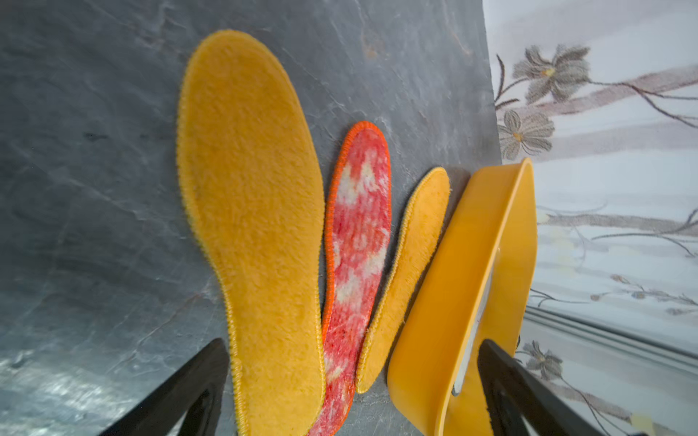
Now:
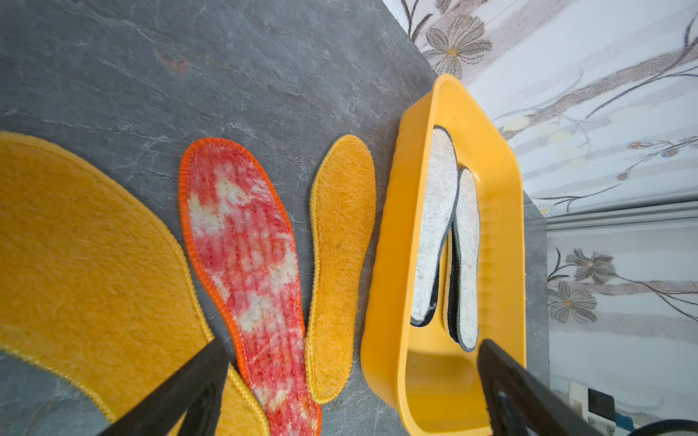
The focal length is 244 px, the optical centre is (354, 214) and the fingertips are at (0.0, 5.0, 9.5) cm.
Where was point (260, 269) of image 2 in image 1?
[362, 252]
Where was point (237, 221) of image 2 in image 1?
[363, 202]
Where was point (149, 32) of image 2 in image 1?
[363, 14]
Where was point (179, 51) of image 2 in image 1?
[374, 39]
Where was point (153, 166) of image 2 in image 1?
[328, 125]
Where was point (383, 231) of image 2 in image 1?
[440, 262]
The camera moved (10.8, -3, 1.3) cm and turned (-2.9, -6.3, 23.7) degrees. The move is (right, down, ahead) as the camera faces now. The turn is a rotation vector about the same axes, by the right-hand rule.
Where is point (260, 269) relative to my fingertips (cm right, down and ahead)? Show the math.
Match in image 1: (362, 252)
Lens distortion: small
With the camera's turn undone = (362, 252) rotated by (2.9, 6.3, -23.7) degrees = (400, 228)
Parallax in x = 400 - 260 = 140 px
Pixels from centre = 400 - 354 = 46 px
Depth = (focal length * move right - pixels from centre * move ahead) / parallax = (244 * 10.8 - 46 * 1.3) / 140 = (2635.2 - 59.8) / 140 = 2575.4 / 140 = 18.4 cm
Right of the camera ≈ -7.1 cm
Down from the camera ≈ 3.9 cm
From the fingertips = (right, down, depth) - fingertips = (-7.1, 3.9, 18.4) - (0.0, 5.0, 9.5) = (-7.1, -1.1, 8.9) cm
Would the fingertips close on that exact spot? no
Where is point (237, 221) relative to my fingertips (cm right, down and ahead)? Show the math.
Match in image 1: (363, 202)
Lens distortion: small
With the camera's turn undone = (363, 202) rotated by (2.9, 6.3, -23.7) degrees = (381, 182)
Parallax in x = 381 - 237 = 144 px
Pixels from centre = 381 - 354 = 27 px
Depth = (focal length * move right - pixels from centre * move ahead) / parallax = (244 * 10.8 - 27 * 1.3) / 144 = (2635.2 - 35.1) / 144 = 2600.1 / 144 = 18.1 cm
Right of the camera ≈ -8.8 cm
Down from the camera ≈ 0.4 cm
From the fingertips = (right, down, depth) - fingertips = (-8.8, 0.4, 18.1) - (0.0, 5.0, 9.5) = (-8.8, -4.6, 8.6) cm
Would the fingertips close on that exact spot? no
